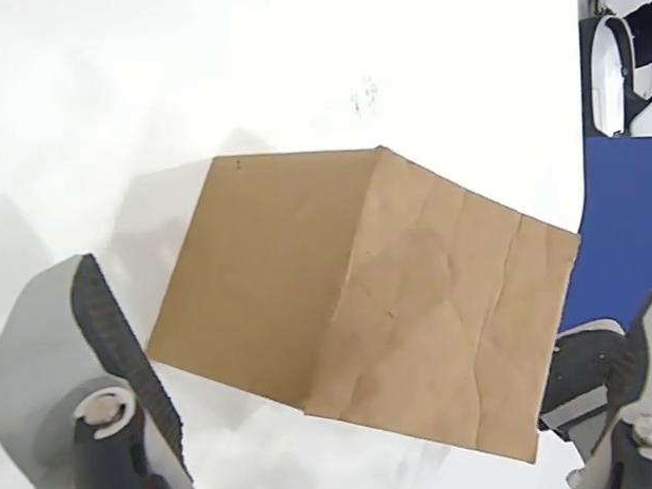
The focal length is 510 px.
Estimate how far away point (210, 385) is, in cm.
20.5
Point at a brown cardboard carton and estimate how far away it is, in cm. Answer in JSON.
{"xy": [358, 299], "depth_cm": 14.5}
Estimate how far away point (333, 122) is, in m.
0.25
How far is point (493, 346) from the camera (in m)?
0.17
